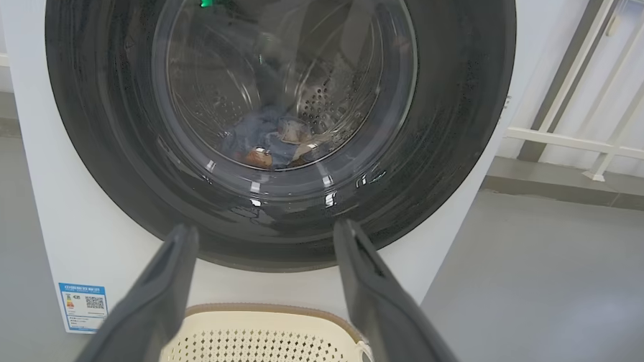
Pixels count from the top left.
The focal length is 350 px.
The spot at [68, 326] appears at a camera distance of 0.505 meters.
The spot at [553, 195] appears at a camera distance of 1.374 meters.
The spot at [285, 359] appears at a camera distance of 0.547 meters.
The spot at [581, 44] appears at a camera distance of 1.123 meters.
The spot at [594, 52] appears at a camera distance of 1.133 meters.
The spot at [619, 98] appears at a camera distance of 1.228 meters.
